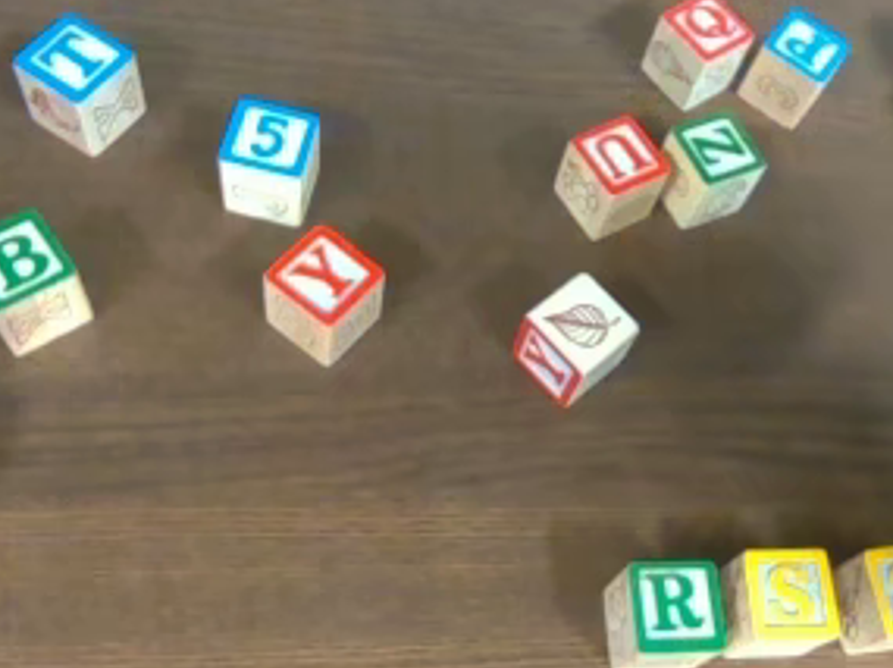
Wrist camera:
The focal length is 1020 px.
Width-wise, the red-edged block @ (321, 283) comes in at 4 cm.
